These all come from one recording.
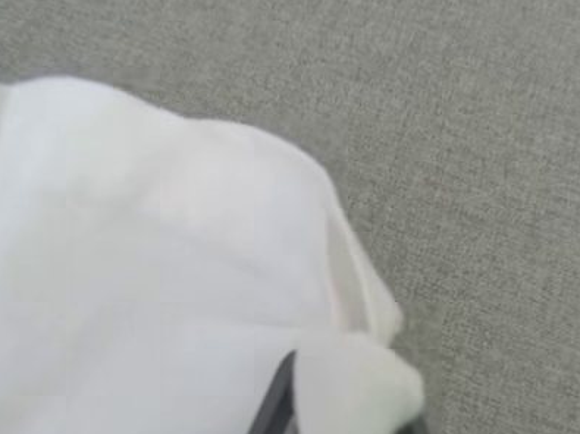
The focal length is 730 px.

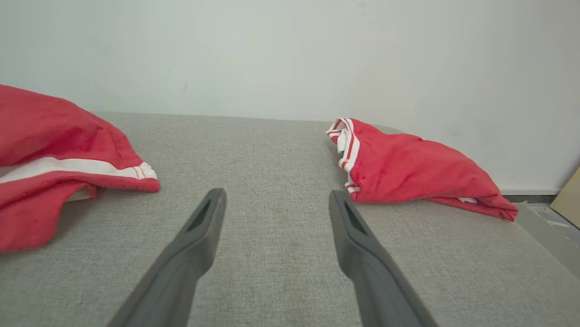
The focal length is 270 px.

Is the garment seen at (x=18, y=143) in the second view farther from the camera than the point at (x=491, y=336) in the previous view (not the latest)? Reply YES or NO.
YES
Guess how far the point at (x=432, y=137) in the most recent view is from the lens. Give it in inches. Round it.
30 in
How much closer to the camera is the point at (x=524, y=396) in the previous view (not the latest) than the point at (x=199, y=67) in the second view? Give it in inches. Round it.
17 in
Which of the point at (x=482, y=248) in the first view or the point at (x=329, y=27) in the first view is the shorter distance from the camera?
the point at (x=482, y=248) in the first view
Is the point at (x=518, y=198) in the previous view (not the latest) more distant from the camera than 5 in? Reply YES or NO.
YES
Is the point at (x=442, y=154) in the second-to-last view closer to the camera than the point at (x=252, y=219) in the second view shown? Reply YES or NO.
YES
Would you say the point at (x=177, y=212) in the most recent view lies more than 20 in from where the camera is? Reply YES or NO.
NO
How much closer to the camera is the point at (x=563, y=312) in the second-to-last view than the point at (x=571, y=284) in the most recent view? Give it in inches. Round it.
3 in
